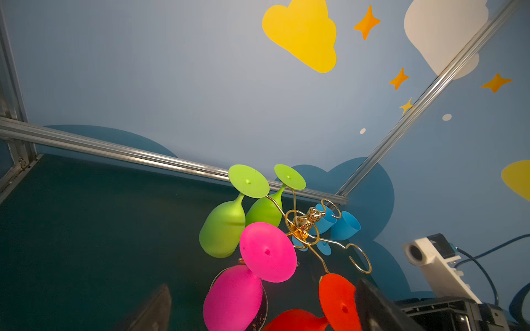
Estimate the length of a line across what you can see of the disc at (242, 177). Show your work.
True size ~ 7.4 cm
Edges: (230, 167), (266, 195)
Apparent size = sqrt((266 - 230)**2 + (195 - 167)**2) = 46 px
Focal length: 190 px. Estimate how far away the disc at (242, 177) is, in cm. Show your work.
Depth = focal length * true size / apparent size = 190 * 7.4 / 46 = 30.6 cm
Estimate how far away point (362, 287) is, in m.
0.083
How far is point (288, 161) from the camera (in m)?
0.787
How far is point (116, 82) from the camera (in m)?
0.455
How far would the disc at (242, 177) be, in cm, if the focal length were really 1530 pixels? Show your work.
Depth = focal length * true size / apparent size = 1530 * 7.4 / 46 = 246.1 cm
